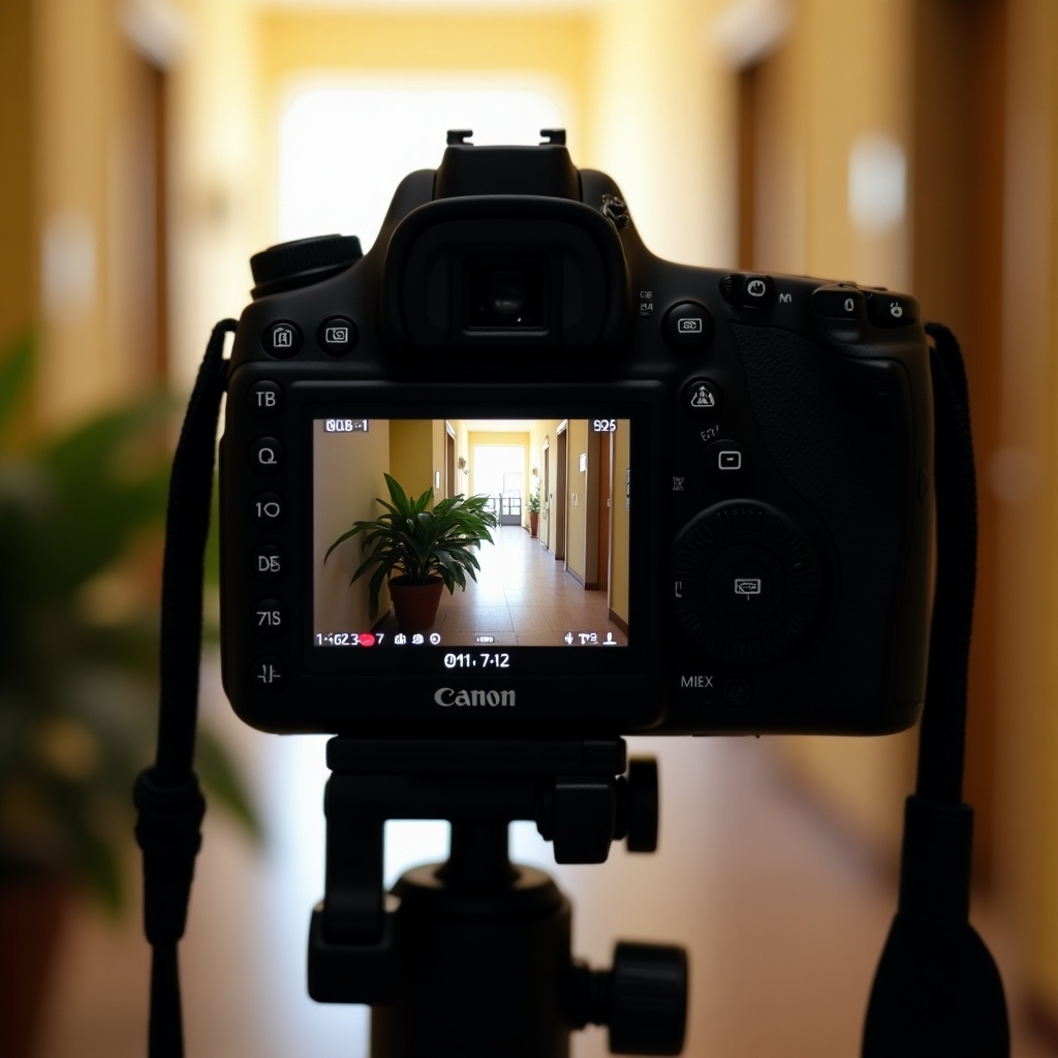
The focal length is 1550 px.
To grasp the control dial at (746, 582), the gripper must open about 3.0 cm.
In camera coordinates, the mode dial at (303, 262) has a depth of 32.7 cm.
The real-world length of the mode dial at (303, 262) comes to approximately 2.3 cm.
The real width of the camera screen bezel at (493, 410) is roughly 7.4 cm.
